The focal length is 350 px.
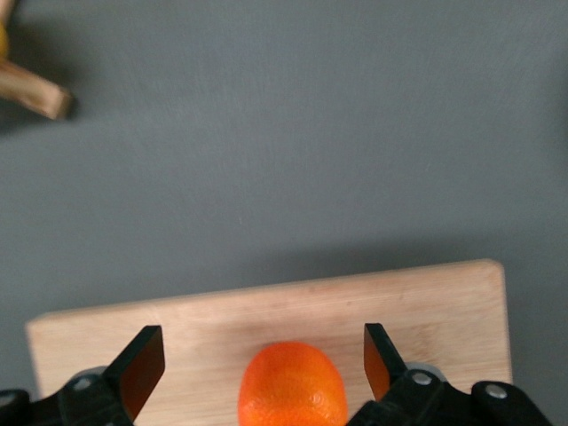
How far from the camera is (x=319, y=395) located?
0.625 ft

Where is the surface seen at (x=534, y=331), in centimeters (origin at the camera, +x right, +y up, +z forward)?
(18.0, -8.3, 24.8)

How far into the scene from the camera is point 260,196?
0.243m

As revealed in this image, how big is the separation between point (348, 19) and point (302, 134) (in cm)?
8.3

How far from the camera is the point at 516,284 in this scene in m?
0.245

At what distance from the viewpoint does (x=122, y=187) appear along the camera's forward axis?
24.4cm

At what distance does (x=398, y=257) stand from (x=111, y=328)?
21.0cm

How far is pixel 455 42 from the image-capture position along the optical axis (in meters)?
0.231

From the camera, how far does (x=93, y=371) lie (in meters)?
0.113

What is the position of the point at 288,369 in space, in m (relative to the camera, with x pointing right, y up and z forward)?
(0.001, -0.090, 0.202)

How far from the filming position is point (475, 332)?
23.2 cm

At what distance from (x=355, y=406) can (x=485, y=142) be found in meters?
0.205

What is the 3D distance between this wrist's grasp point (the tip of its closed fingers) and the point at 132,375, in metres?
0.062

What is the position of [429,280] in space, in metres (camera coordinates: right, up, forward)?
(0.096, -0.043, 0.231)

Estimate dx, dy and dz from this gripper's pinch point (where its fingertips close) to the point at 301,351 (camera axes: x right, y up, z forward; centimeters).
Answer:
(2.0, -2.4, 5.7)

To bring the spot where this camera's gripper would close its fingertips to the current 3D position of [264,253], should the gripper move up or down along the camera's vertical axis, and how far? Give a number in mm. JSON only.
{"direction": "up", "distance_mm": 36}

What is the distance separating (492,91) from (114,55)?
26.1 cm

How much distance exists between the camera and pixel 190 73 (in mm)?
236

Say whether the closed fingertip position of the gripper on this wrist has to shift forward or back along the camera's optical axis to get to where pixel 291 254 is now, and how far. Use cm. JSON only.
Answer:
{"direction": "forward", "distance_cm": 8.2}

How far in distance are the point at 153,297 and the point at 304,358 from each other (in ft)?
0.389

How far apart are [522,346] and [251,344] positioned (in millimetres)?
197

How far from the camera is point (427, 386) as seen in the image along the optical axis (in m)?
0.100
